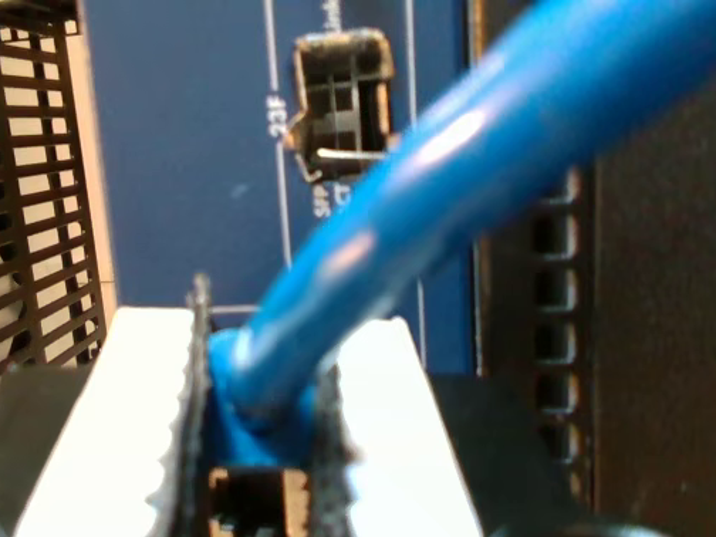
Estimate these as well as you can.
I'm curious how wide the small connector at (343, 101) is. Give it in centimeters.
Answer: around 1.0 centimeters
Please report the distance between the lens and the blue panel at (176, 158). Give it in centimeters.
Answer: around 10.3 centimeters
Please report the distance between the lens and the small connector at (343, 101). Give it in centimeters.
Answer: around 9.9 centimeters
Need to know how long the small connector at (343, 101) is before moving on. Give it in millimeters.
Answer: around 16 millimeters
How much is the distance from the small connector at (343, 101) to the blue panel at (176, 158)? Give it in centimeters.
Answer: around 2.1 centimeters
